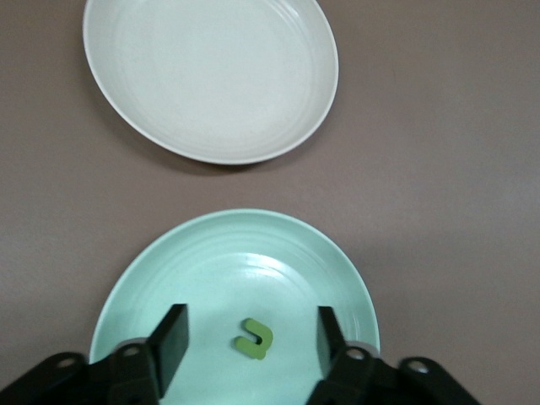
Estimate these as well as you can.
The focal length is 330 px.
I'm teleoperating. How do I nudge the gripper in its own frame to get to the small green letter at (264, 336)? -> 0.004 m right, 0.038 m down, 0.069 m forward.
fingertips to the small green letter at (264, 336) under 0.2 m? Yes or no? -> Yes.
